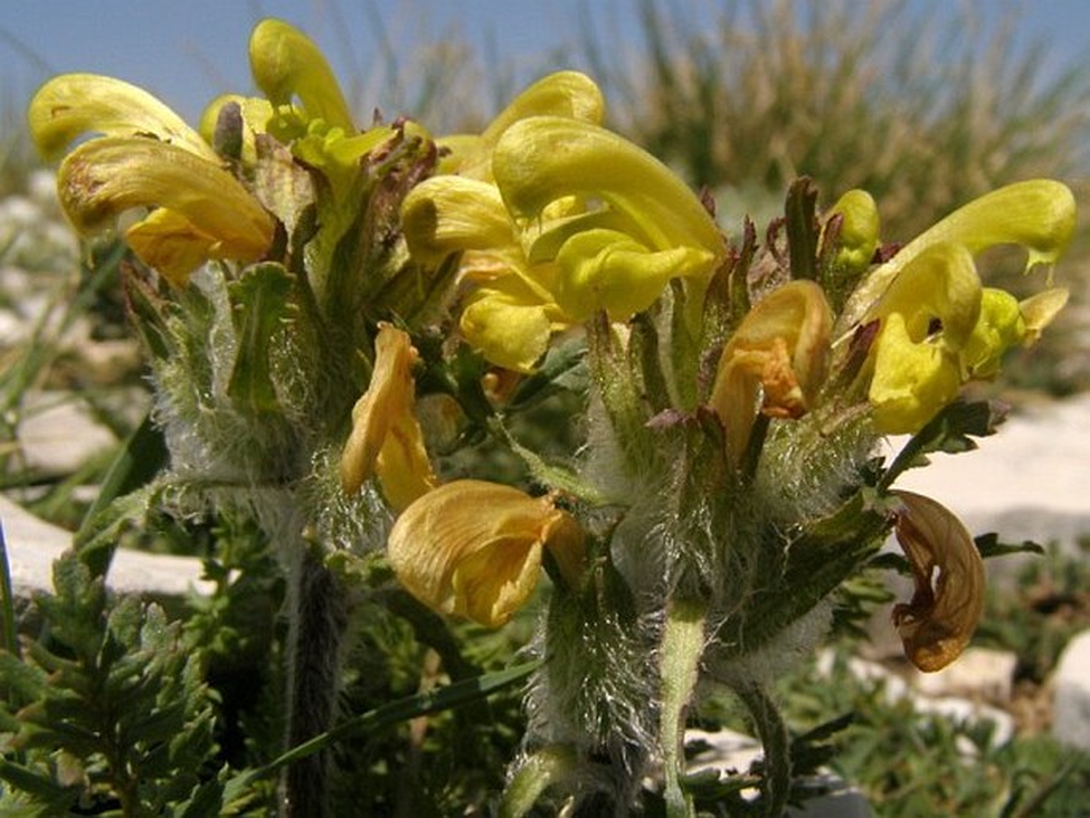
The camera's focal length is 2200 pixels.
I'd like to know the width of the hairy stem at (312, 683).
About 0.4 cm across.
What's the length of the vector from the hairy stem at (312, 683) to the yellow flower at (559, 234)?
Approximately 4.6 cm.
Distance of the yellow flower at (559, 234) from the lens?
Maybe 16.3 cm.
